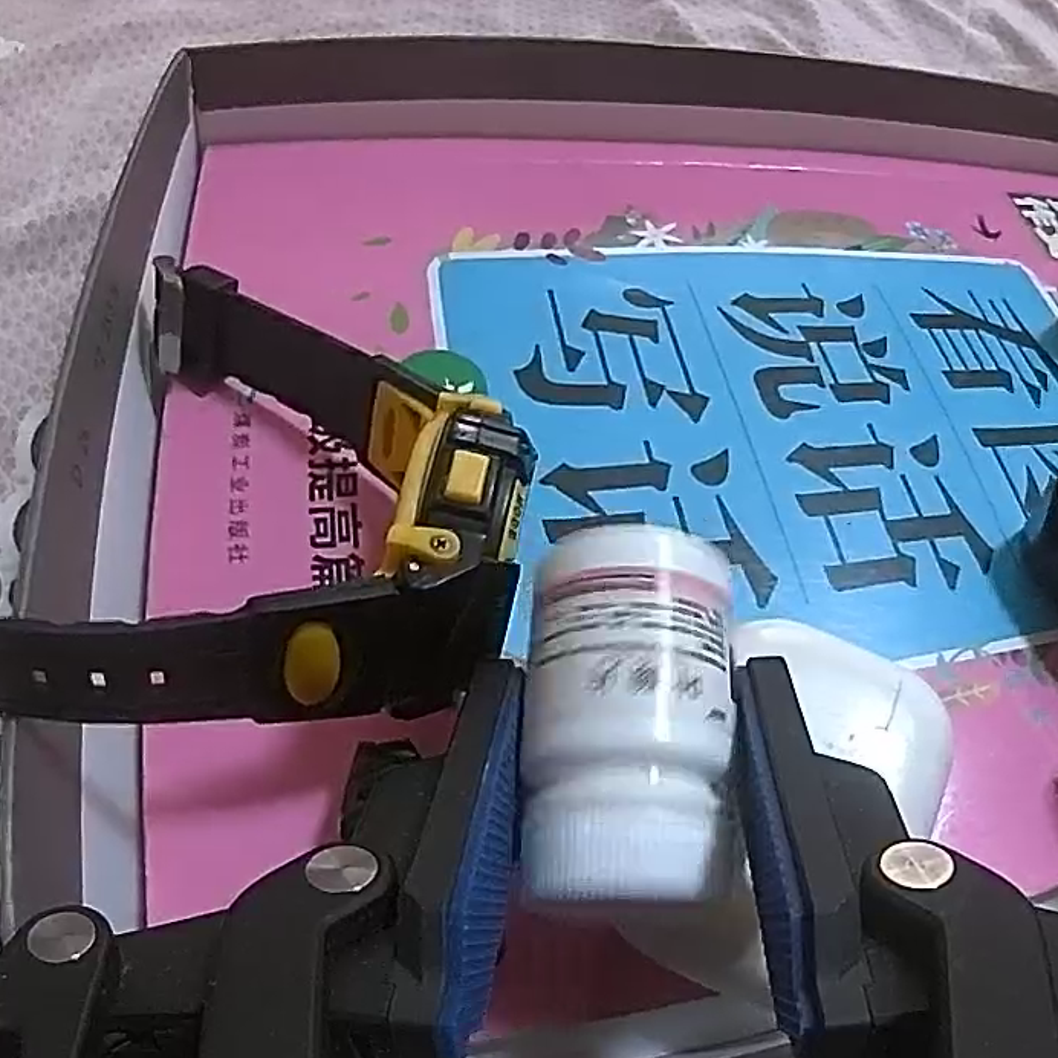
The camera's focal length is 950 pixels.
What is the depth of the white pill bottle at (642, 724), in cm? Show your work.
True size: about 2.4 cm
Edges: (525, 724), (736, 724)
Size in the image = 736 - 525 = 211 px
Distance = focal length * true size / size in the image = 950 * 2.4 / 211 = 10.8 cm
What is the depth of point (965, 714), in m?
0.160
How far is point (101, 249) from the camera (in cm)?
15.3
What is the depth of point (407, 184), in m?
0.223
